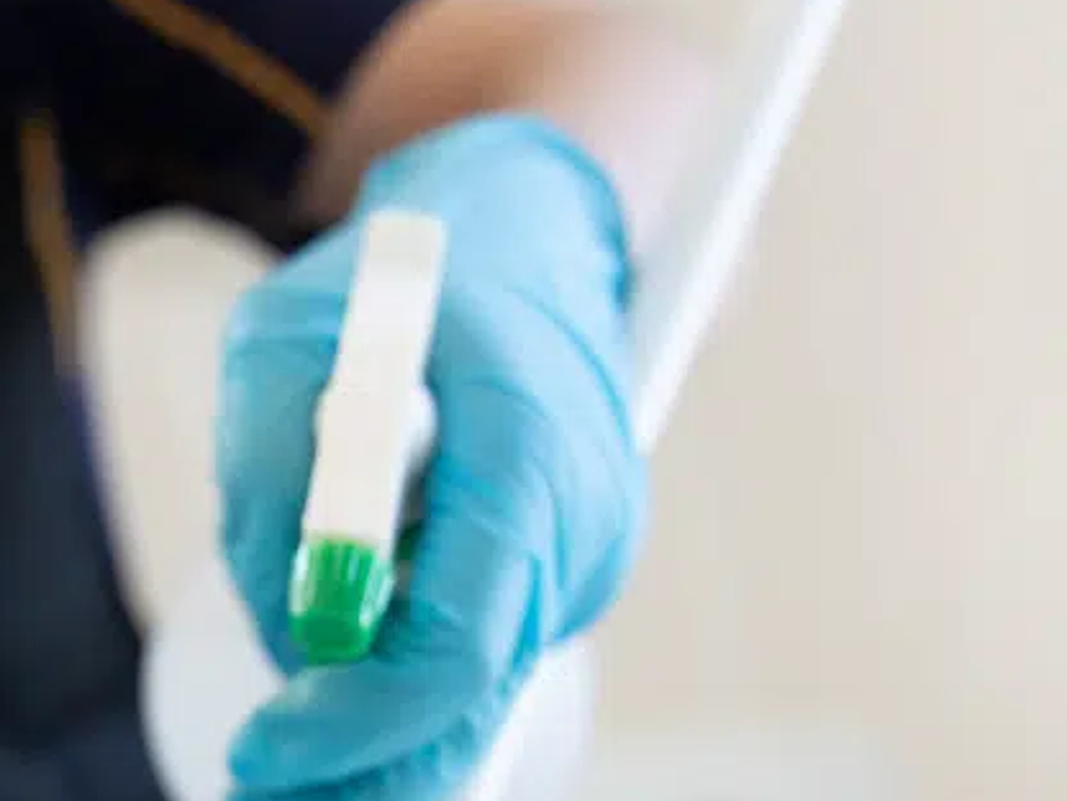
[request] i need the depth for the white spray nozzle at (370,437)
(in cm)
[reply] ~78.1 cm
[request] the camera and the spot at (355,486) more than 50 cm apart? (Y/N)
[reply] Y
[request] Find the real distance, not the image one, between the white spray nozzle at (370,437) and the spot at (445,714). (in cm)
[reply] ~11.5 cm
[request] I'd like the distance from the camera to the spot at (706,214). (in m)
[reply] ~0.954 m
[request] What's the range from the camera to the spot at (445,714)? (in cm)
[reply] ~87.9 cm
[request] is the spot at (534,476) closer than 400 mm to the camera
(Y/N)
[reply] N
